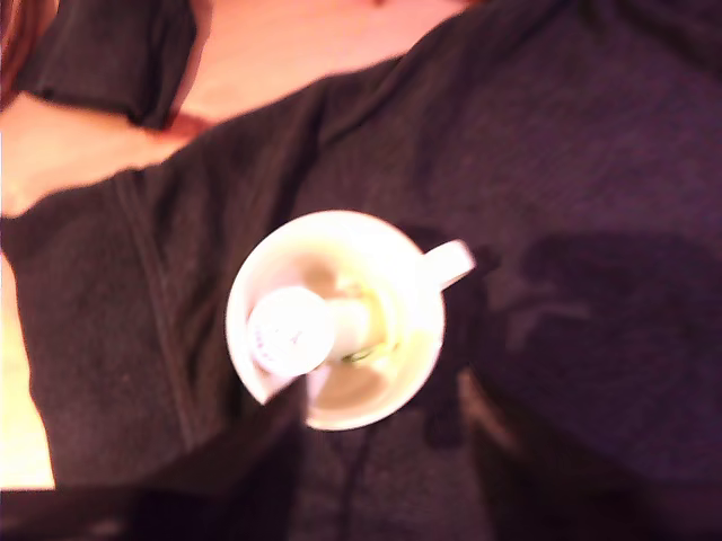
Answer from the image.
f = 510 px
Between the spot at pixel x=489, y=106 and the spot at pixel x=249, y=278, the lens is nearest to the spot at pixel x=249, y=278.
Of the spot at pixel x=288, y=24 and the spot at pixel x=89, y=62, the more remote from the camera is the spot at pixel x=288, y=24.
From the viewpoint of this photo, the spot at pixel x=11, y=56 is 27.6 centimeters away.
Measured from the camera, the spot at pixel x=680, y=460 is 27.5 centimeters away.
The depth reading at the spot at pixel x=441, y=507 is 25.3 centimeters.
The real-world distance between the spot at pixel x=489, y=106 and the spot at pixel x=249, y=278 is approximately 19.9 centimeters.
